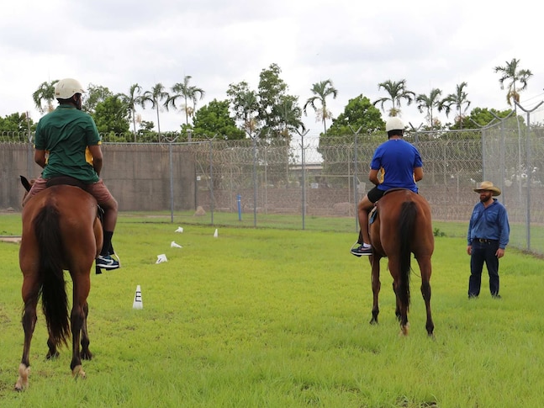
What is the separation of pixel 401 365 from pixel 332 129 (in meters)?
40.6

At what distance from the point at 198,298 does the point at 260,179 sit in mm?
14175

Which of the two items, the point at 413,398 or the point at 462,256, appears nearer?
the point at 413,398

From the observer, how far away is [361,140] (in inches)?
1058

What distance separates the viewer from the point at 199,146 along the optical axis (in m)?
26.6

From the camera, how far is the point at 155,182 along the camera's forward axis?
1187 inches

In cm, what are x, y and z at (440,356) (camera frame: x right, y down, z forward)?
(148, 134, 563)

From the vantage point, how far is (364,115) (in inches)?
1785

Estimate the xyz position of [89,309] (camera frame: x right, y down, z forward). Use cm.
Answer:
(-225, 130, 786)

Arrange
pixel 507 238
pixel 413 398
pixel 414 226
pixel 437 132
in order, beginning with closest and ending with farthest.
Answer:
pixel 413 398
pixel 414 226
pixel 507 238
pixel 437 132

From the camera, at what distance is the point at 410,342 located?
6055 millimetres

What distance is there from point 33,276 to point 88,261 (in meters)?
0.45

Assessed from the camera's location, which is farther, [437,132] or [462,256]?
[437,132]

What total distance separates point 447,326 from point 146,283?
4.96m

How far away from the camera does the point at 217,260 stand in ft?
42.2

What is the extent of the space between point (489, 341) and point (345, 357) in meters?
1.51

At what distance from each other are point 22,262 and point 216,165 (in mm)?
19354

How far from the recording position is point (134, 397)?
4.45 metres

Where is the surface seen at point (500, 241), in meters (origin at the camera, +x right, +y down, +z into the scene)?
(3.07, 0.50, 8.60)

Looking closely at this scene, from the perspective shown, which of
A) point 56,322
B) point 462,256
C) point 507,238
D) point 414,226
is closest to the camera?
point 56,322

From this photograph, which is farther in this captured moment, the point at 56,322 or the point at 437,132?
the point at 437,132

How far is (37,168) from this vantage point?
27.4m

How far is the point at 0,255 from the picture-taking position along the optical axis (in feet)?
41.6
